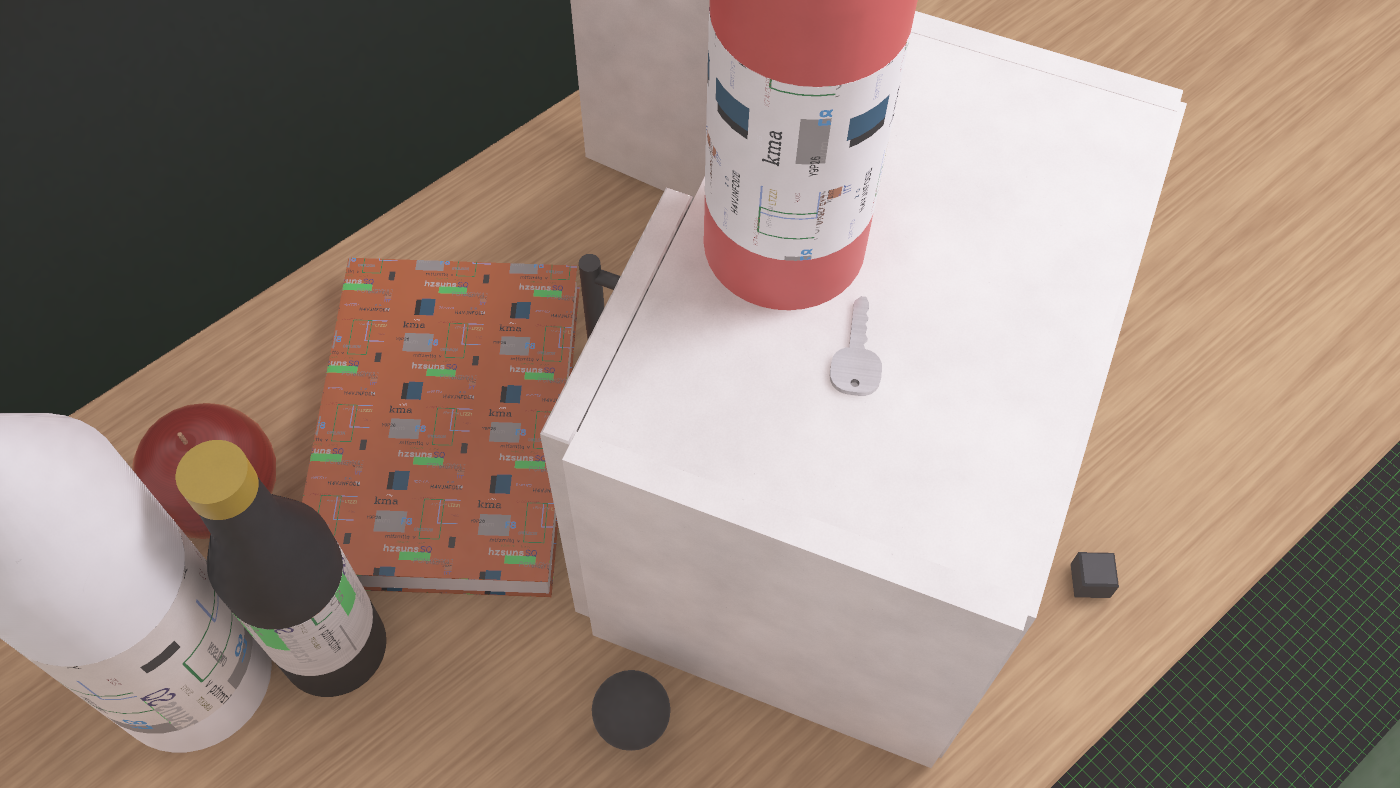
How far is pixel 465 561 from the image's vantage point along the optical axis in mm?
779

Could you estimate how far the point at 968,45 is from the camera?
69.9cm

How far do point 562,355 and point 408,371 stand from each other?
95mm

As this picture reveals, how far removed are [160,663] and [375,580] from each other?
0.516 feet

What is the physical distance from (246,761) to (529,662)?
0.162m

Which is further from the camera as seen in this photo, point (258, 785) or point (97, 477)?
point (258, 785)

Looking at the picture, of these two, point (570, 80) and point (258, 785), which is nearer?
point (258, 785)

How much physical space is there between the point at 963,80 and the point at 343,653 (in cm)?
43.8

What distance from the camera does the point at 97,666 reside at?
620 millimetres

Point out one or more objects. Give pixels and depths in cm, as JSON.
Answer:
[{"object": "book", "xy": [444, 424], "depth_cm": 82.1}, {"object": "ball", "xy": [631, 710], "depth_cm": 72.2}]

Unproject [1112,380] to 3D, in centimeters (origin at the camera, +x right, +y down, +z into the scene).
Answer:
(26.3, -0.9, 87.1)

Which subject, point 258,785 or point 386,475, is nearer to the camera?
point 258,785

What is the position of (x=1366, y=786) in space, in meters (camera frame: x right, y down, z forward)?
(0.641, 0.378, 1.314)

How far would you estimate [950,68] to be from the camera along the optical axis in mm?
692

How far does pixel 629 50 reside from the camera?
2.721ft

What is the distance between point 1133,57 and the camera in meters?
1.002

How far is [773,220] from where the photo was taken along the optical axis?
1.849 feet

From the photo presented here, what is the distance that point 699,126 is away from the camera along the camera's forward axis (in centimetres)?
85.7
